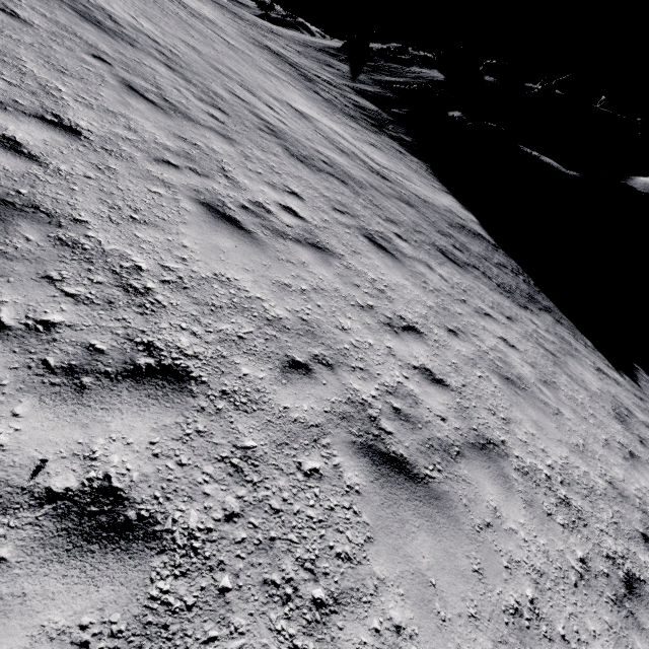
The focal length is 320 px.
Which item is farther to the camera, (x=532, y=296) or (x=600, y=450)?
(x=532, y=296)

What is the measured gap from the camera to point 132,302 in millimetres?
2971

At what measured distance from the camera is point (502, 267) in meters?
14.2

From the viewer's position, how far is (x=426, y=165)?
2195 cm

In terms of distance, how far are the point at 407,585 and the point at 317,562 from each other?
78cm

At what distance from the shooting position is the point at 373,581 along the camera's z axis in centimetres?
237

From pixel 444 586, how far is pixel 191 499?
7.05ft

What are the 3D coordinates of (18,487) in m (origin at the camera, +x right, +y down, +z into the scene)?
(-1.65, 0.88, 1.75)

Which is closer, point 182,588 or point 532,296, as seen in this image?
point 182,588

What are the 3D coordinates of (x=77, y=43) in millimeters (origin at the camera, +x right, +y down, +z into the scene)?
(-5181, -5904, 6809)

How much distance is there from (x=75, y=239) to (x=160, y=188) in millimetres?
1824

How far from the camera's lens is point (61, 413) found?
6.85ft

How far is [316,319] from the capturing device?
14.2 ft

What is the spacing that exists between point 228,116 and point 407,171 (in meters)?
12.5

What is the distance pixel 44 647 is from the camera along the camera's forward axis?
4.73ft

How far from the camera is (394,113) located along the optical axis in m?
27.7

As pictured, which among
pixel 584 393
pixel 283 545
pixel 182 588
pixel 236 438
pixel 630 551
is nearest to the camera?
pixel 182 588

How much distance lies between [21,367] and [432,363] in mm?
4796

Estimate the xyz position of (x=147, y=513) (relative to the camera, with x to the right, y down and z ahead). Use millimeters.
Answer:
(-1069, 1142, 1960)

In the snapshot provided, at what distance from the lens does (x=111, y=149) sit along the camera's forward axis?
459 cm

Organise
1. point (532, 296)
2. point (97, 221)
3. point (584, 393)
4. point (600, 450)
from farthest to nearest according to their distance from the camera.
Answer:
point (532, 296)
point (584, 393)
point (600, 450)
point (97, 221)

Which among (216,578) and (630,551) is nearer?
(216,578)

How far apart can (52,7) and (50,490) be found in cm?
1110
